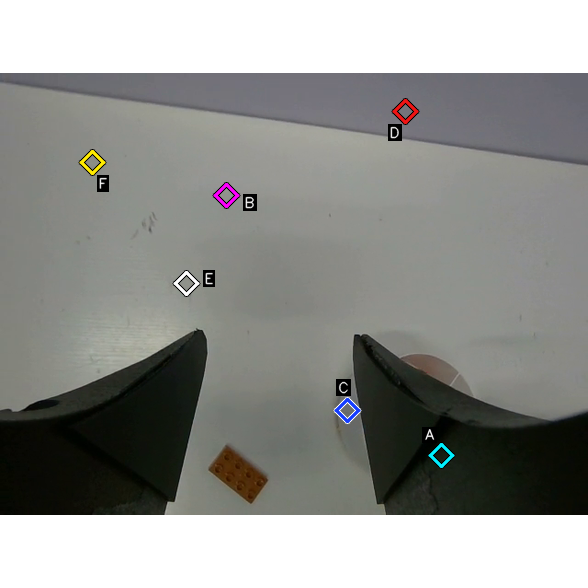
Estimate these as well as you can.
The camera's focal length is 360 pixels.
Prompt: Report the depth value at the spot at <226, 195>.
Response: Approx. 487 mm

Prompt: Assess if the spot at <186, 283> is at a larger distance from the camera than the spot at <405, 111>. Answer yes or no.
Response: No

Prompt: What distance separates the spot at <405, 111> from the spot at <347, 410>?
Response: Approx. 438 mm

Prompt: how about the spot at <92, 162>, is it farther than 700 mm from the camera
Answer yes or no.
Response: No

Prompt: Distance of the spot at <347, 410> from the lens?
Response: Approx. 457 mm

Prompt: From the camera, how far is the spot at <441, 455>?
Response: Approx. 63 mm

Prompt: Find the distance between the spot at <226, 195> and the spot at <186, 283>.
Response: Approx. 134 mm

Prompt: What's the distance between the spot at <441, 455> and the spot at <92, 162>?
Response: Approx. 517 mm

